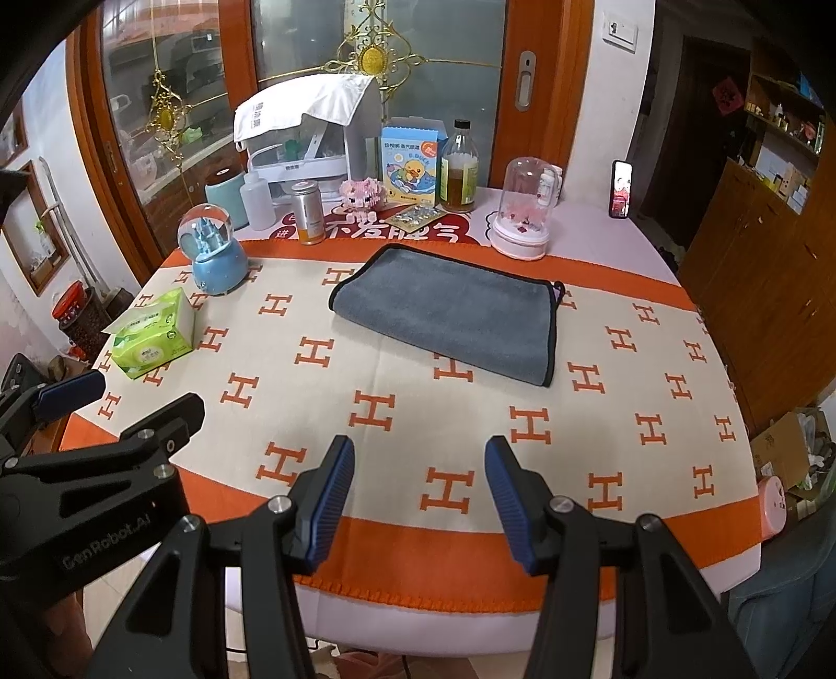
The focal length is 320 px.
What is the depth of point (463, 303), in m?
0.432
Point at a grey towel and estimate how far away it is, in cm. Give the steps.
Location: (489, 319)
Edge pixels: (339, 283), (556, 335)
Span in pixels = √((556 − 339)² + (335 − 283)²) = 223 px
Real span ≈ 29.8 cm
Distance = focal length × real span ÷ span in pixels = 320 × 29.8 ÷ 223 = 42.8 cm
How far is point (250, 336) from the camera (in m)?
0.404
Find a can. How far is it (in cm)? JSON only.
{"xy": [306, 199], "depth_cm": 47.3}
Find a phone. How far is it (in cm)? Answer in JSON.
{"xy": [622, 171], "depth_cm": 58.8}
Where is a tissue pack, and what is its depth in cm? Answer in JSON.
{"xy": [152, 336], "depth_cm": 33.0}
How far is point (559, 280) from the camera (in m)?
0.487
